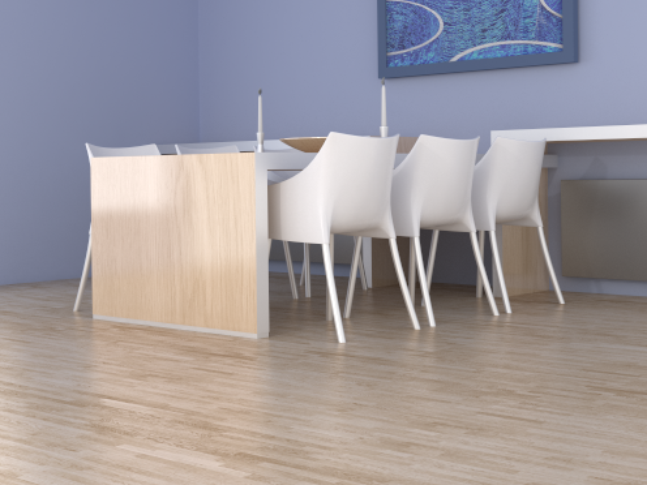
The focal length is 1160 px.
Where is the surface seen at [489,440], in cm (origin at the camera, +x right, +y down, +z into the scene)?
(39, 46, 279)

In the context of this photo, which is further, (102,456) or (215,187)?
(215,187)

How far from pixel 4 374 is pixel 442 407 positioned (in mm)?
1422

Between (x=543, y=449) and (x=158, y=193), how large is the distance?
249 centimetres

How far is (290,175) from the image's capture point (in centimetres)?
648

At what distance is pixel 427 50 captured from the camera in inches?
261

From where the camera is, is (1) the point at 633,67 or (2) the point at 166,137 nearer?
(1) the point at 633,67

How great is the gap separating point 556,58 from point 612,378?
2872mm

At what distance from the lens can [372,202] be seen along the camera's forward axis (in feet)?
15.1

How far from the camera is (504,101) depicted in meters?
6.41

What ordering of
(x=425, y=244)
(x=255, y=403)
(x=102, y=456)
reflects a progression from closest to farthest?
(x=102, y=456) → (x=255, y=403) → (x=425, y=244)

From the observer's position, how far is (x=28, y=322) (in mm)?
4970

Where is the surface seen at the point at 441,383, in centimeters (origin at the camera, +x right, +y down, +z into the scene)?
(35, 42, 352)

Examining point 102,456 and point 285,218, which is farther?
point 285,218

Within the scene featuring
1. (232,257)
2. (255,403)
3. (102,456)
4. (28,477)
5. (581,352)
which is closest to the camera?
(28,477)

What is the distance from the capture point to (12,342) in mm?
4383

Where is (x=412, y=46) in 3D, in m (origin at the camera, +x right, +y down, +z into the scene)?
(0.51, -1.13, 6.69)

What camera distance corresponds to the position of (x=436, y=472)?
2.49 metres

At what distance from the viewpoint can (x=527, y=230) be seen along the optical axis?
20.1ft

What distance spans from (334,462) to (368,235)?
2.31 meters

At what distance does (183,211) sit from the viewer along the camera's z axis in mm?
4698

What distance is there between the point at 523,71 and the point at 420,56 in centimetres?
63

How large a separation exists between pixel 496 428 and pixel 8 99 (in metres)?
4.62
